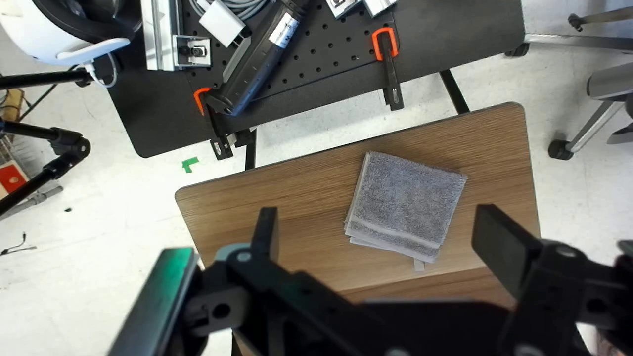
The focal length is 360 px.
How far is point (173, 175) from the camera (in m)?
1.54
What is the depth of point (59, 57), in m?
0.43
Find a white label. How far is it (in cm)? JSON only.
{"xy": [280, 37], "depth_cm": 47.9}
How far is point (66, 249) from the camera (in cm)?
174.9
